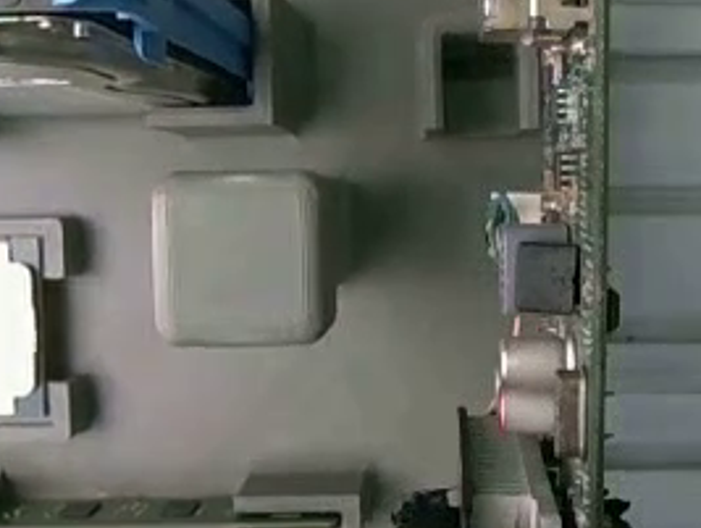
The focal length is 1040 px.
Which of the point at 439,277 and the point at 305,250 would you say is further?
the point at 439,277

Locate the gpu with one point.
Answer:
(573, 124)

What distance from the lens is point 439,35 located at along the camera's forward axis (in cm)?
26.3

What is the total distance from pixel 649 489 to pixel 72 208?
0.194 m

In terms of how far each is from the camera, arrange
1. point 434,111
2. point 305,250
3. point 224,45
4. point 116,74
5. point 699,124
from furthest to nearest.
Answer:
point 699,124 → point 434,111 → point 224,45 → point 116,74 → point 305,250

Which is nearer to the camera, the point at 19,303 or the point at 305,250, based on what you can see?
the point at 305,250

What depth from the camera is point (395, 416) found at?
31.3 centimetres

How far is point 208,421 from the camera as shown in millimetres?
318

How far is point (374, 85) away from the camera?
12.02 inches

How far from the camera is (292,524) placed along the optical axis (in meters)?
0.290

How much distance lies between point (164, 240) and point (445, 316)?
0.492ft

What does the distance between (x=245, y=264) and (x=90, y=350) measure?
0.530 feet

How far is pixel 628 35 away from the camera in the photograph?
0.302 m

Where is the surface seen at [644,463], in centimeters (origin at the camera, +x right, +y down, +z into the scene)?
(9.0, 6.1, 31.1)

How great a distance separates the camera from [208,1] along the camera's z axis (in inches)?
8.91

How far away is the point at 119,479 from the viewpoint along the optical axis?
32.1 cm

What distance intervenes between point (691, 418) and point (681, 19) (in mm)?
121

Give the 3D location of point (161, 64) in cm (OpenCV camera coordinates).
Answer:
(-3.5, -3.7, 19.5)
